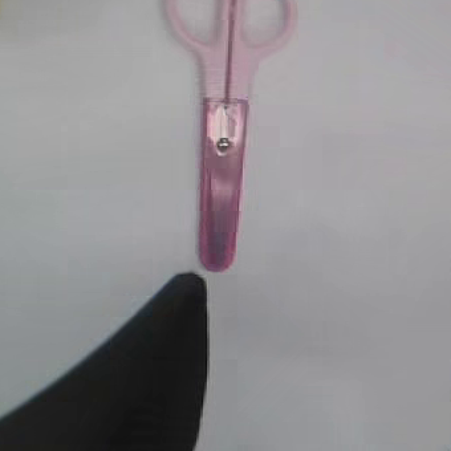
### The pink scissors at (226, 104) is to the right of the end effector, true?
no

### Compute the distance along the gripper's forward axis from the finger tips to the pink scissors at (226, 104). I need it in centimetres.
14.9

